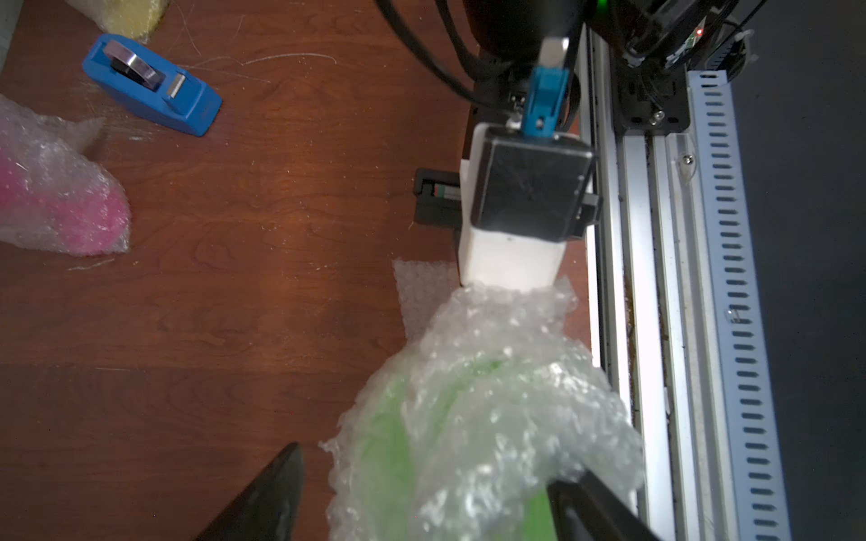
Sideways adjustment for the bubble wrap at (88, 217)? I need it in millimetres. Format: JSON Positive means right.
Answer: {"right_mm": -339}
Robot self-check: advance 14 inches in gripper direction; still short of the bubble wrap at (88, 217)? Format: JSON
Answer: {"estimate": false}
